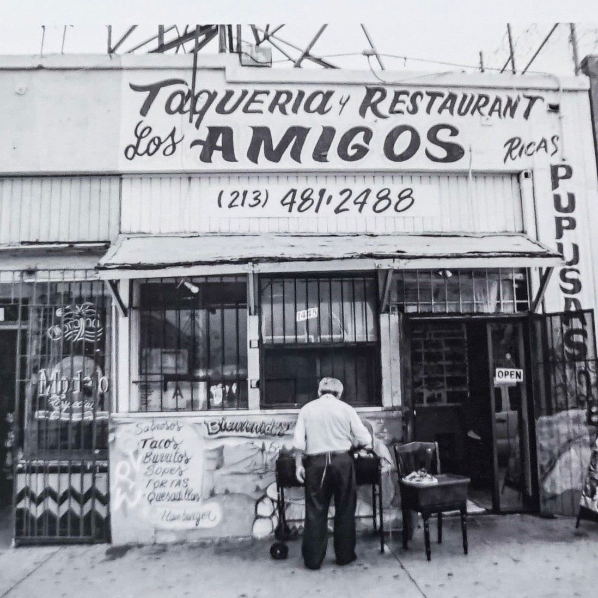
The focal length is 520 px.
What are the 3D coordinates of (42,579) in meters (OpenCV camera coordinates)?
(-2.55, 2.79, 5.19)

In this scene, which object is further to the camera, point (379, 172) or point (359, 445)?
point (379, 172)

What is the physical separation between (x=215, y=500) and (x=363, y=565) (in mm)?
1955

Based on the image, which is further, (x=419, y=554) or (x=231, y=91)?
(x=231, y=91)

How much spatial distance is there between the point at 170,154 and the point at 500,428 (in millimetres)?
5779

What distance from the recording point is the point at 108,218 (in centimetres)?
678

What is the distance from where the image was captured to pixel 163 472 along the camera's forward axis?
6277 mm

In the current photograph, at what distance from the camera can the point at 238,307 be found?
22.1 feet

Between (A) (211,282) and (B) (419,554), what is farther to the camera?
(A) (211,282)

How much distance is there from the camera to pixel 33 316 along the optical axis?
6.55 m

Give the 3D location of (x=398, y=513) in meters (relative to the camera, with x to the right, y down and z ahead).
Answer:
(1.22, 2.64, 6.42)

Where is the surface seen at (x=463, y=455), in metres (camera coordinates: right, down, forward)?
(2.84, 2.69, 8.98)

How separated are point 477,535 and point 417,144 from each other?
195 inches

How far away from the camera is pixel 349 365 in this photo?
268 inches

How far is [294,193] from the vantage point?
6949mm

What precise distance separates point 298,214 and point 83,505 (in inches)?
177

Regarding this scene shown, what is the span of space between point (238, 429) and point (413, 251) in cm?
301

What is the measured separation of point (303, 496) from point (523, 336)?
3.59 metres

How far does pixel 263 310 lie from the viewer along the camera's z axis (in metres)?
6.76

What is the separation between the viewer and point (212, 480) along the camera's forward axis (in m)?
6.31

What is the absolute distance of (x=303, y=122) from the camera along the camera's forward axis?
699cm
